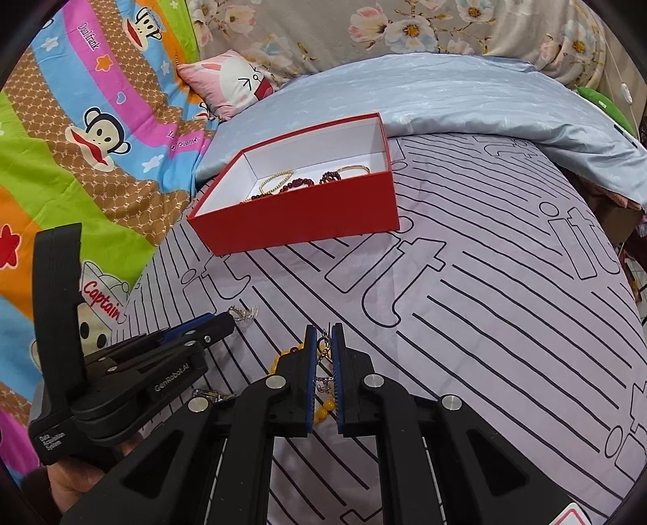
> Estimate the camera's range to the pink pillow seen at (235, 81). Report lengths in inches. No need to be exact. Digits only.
29
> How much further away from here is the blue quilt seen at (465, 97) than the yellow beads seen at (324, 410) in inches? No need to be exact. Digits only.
8
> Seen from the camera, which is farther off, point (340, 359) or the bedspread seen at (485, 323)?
bedspread seen at (485, 323)
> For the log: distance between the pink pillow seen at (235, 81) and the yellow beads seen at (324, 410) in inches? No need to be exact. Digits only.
43
